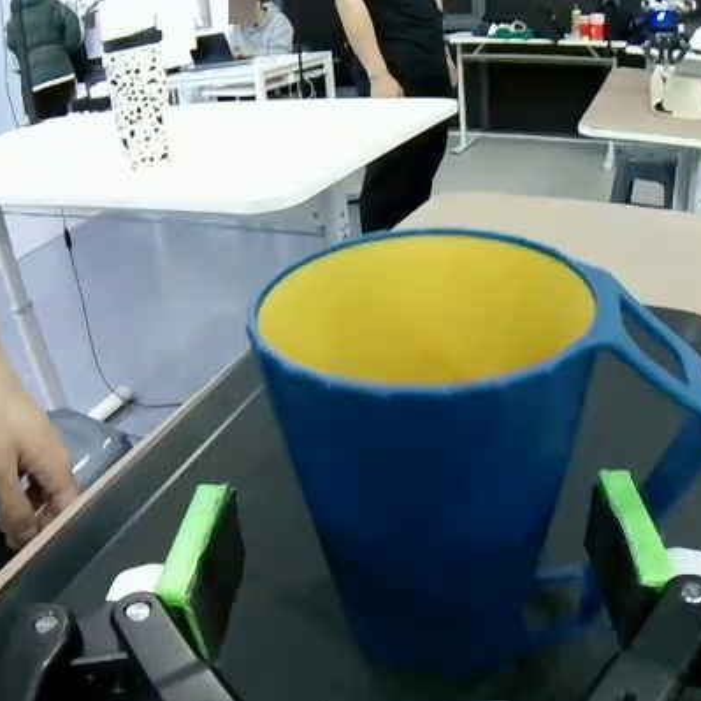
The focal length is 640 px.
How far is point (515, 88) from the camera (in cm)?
401.1
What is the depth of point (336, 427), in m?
0.12
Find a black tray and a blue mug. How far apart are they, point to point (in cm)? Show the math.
Black tray: pixel (292, 659), depth: about 18.1 cm
Blue mug: pixel (427, 355), depth: about 17.4 cm
Gap in the image plane: about 10.7 cm
Depth gap = 18.1 - 17.4 = 0.7 cm
Total distance = sqrt(gap in the image plane^2 + depth gap^2) = sqrt(10.7^2 + 0.7^2) = 10.7 cm
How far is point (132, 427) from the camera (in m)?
1.61
